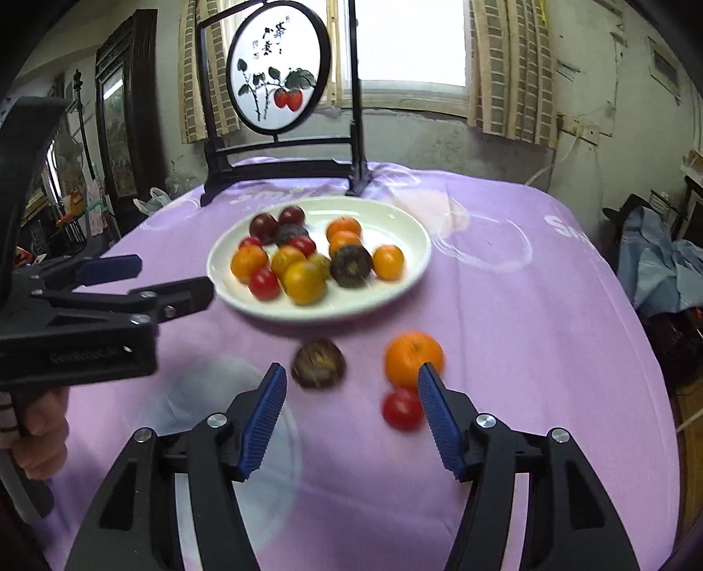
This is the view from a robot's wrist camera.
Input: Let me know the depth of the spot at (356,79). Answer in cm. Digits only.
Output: 34.5
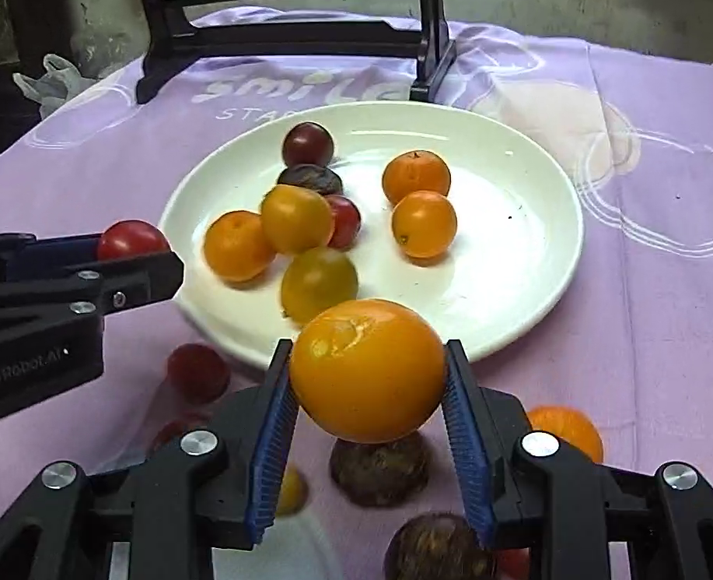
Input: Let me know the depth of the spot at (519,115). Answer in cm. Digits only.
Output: 37.6
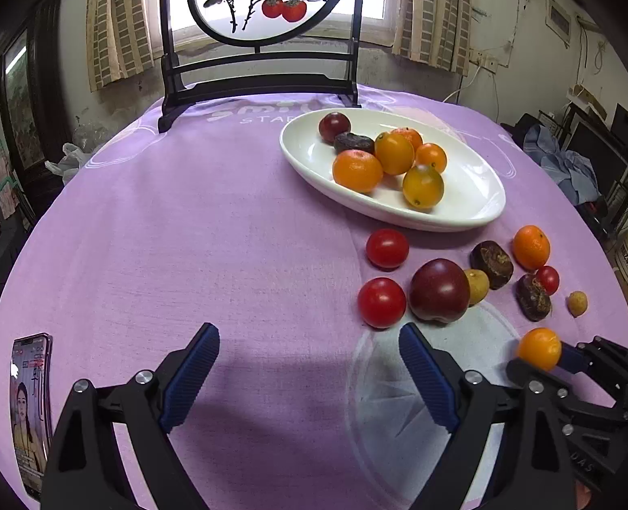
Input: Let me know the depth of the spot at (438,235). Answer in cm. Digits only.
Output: 20.0
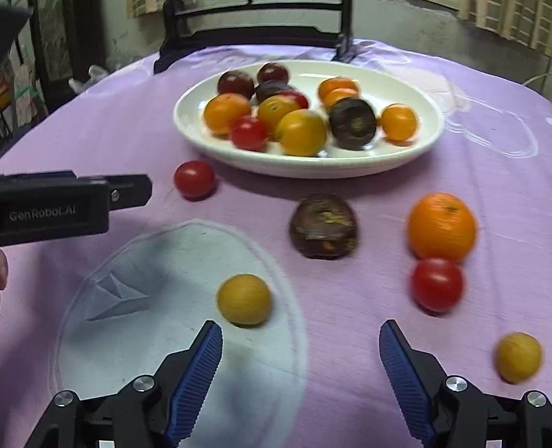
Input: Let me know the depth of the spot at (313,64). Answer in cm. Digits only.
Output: 34.9
